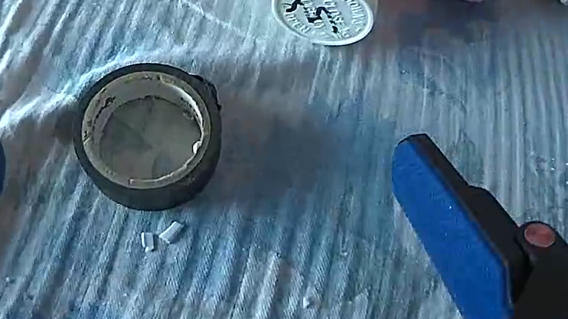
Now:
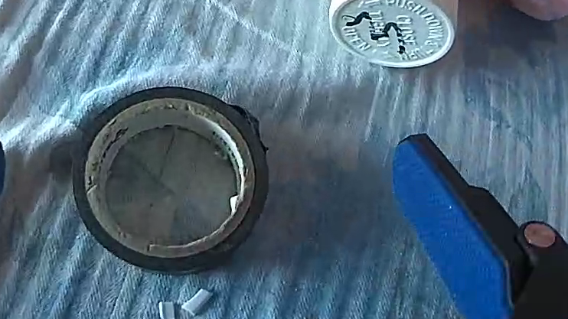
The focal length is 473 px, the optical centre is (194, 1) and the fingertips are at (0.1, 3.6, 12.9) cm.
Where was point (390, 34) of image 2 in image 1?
[322, 16]
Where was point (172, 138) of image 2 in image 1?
[151, 104]
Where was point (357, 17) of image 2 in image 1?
[293, 4]
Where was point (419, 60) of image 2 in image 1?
[351, 38]
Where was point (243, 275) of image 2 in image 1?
[208, 211]
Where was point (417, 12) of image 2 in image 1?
out of view
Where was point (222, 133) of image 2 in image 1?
[187, 97]
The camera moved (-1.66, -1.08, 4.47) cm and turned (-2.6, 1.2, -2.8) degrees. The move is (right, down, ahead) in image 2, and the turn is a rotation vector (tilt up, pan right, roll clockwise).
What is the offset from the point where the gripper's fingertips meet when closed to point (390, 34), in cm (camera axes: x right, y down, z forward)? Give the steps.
Same point in image 1: (322, 16)
Lens distortion: too large to triangulate
Depth by eye ~ 15.0 cm
Right of the camera ~ 6.7 cm
Down from the camera ~ 1.1 cm
From the fingertips = (right, down, depth) - fingertips = (6.7, 1.1, 15.0) - (0.1, 3.6, 12.9) = (6.6, -2.5, 2.1) cm
Is that point where the fingertips would close? no
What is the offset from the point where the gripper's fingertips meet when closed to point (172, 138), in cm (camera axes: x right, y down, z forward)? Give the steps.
Same point in image 1: (151, 104)
Lens distortion: small
With the camera's turn undone = (151, 104) rotated by (2.6, -1.2, 2.8) degrees = (137, 79)
Parallax in y = 79 - 138 = -59 px
Pixels from centre = 79 - 1 = 78 px
Depth = (focal length * move down - pixels from centre * move ahead) / parallax = (473 * (-1.08) - 78 * 4.47) / (-59) = (-510.84 - 348.66) / (-59) = -859.5 / (-59) = 14.6 cm
Right of the camera ~ -0.7 cm
Down from the camera ~ 4.4 cm
From the fingertips = (right, down, depth) - fingertips = (-0.7, 4.4, 14.6) - (0.1, 3.6, 12.9) = (-0.8, 0.8, 1.7) cm
Is that point where the fingertips would close? maybe
